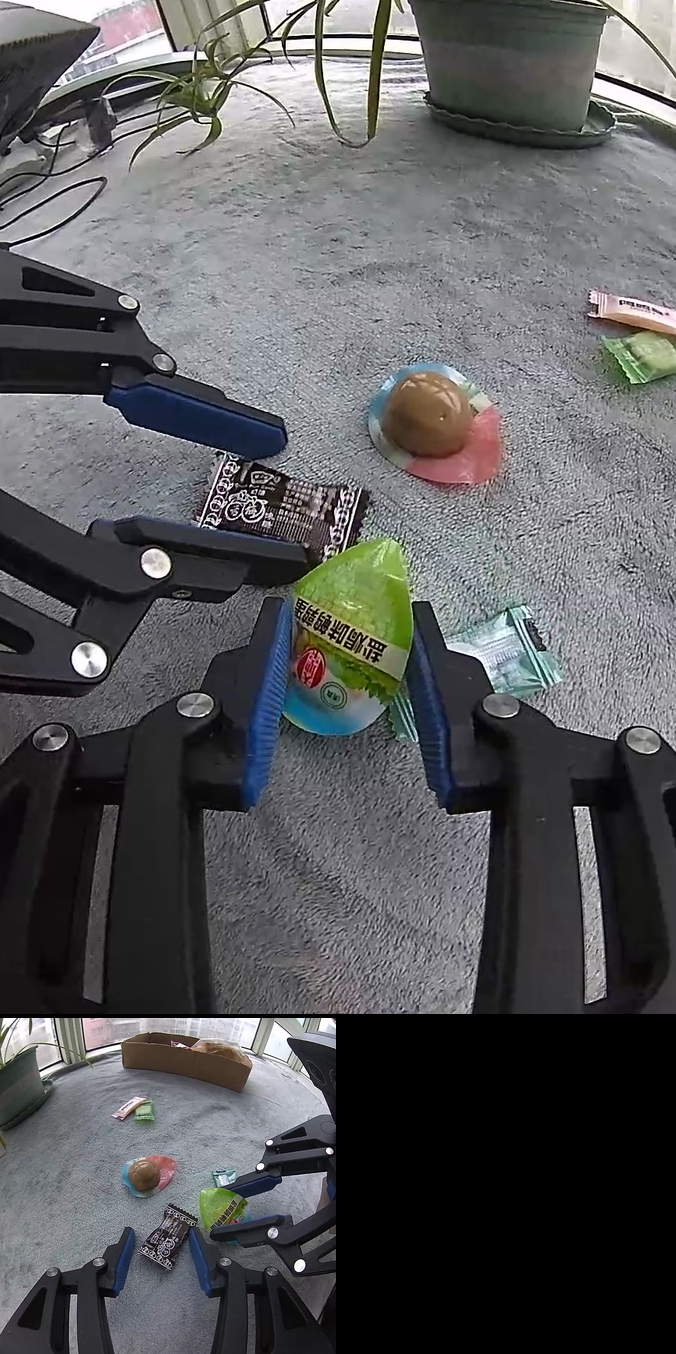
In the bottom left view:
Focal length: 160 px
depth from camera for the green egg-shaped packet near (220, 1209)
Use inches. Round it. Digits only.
5
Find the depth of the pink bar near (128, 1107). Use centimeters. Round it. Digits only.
19
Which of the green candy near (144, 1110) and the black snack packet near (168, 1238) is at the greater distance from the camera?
green candy
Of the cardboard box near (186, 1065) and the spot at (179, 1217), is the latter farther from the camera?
Nope
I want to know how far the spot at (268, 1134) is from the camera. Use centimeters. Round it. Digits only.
20
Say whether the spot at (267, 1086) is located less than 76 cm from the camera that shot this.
Yep
